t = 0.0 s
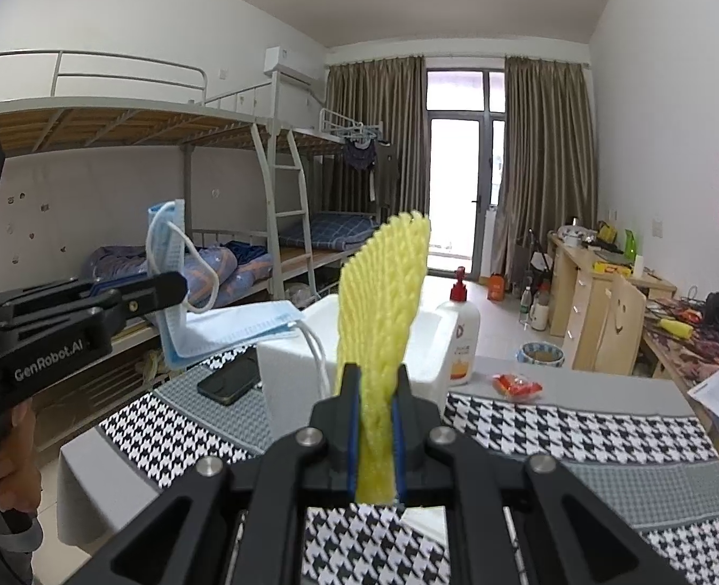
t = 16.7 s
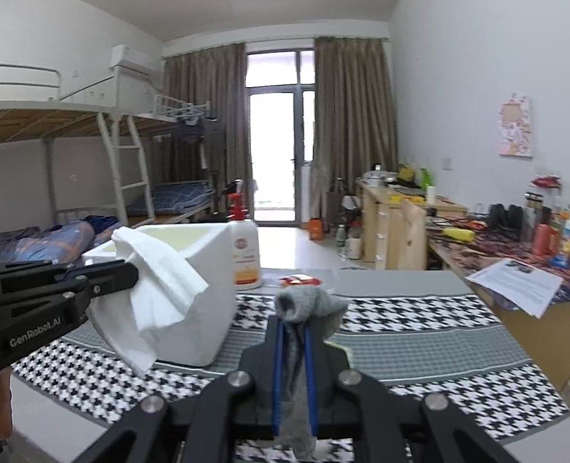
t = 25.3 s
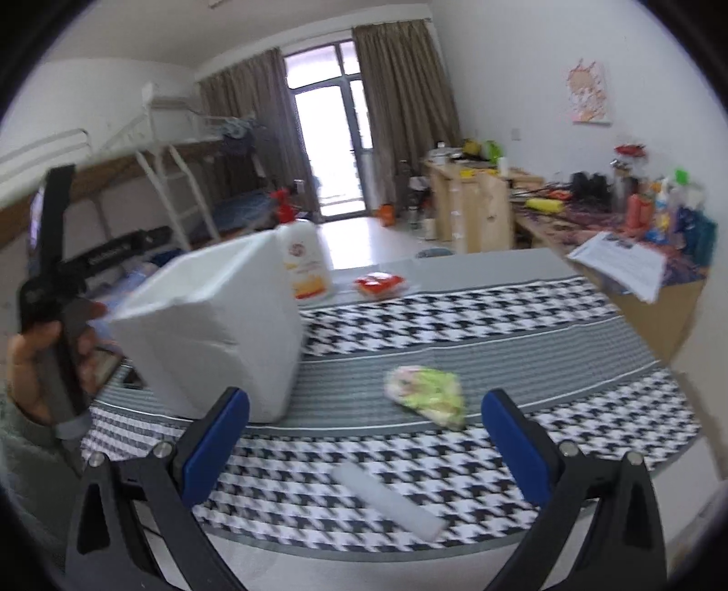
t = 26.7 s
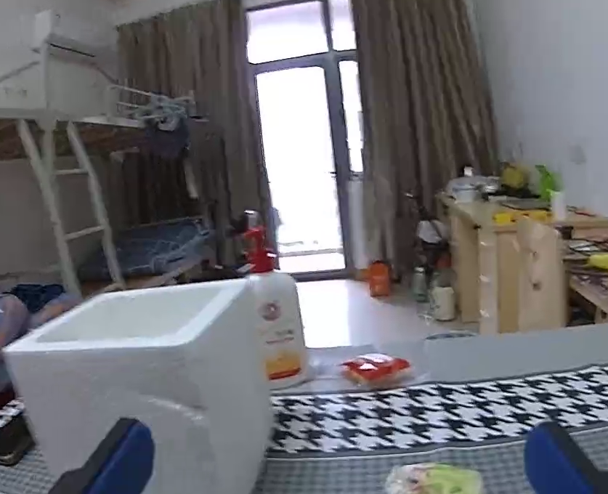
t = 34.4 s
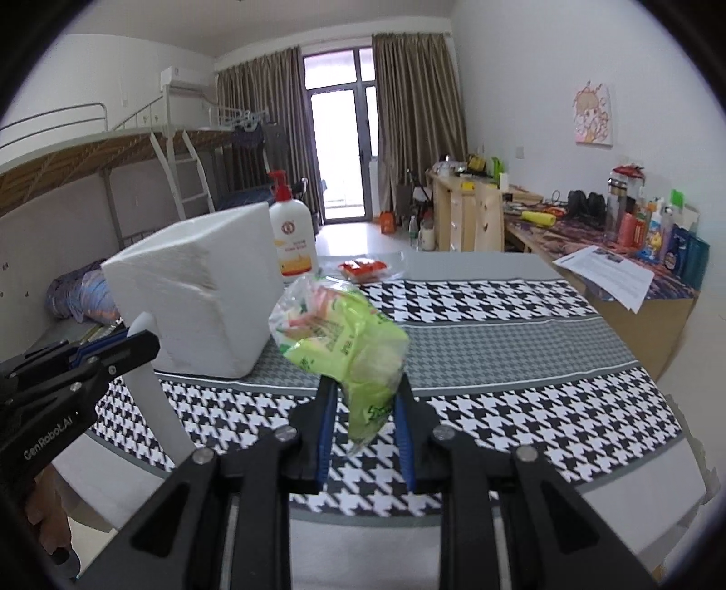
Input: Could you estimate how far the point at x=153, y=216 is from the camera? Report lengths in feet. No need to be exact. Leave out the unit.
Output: 8
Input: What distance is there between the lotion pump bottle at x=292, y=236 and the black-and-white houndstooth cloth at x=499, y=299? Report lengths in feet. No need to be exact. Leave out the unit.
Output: 1
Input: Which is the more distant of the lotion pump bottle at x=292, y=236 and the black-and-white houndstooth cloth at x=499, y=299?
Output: lotion pump bottle
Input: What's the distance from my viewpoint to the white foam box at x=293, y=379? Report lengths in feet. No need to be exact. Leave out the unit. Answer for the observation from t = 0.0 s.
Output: 1
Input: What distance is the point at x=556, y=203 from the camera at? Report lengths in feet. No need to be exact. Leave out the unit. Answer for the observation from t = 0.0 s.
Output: 10
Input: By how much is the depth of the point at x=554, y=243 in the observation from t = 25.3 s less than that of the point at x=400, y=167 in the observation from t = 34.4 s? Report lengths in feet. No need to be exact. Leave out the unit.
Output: 9
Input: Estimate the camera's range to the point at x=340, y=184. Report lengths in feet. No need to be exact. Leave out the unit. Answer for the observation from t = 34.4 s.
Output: 12
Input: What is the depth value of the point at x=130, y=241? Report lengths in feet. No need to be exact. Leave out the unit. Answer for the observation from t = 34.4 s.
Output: 6
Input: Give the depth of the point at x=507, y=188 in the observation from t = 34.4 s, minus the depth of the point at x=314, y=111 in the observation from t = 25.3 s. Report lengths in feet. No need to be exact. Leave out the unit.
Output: -5
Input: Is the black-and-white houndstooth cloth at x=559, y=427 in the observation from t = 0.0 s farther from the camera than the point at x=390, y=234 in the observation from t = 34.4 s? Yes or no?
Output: no
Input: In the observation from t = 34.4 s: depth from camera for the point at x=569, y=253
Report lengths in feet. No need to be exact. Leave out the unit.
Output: 2
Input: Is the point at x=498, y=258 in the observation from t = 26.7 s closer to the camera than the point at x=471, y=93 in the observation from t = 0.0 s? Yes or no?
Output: yes
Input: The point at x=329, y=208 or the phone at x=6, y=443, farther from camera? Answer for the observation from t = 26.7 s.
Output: point at x=329, y=208
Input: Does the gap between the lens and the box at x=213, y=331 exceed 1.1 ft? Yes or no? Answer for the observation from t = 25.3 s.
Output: no
